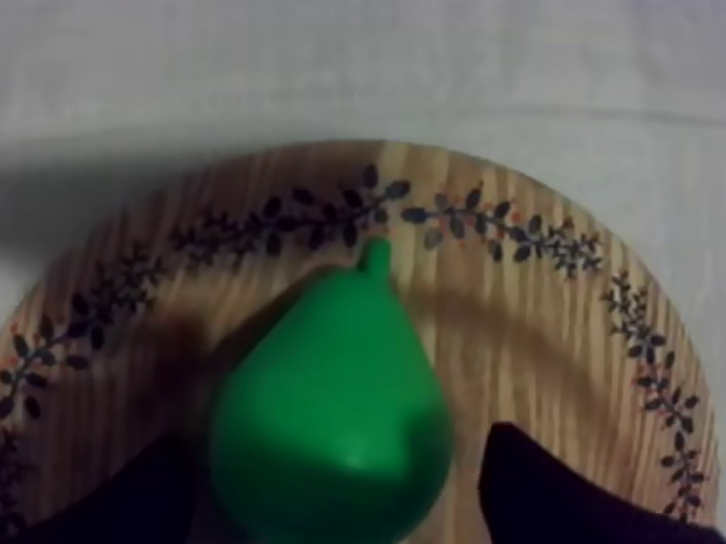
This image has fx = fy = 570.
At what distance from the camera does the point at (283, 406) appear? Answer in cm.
15.9 centimetres
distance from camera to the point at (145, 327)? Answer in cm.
18.5 centimetres
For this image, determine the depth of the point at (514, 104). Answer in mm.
231 millimetres
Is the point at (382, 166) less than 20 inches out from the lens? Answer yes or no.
Yes
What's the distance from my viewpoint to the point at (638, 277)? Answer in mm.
214 millimetres
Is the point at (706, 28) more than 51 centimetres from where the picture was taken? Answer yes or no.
No
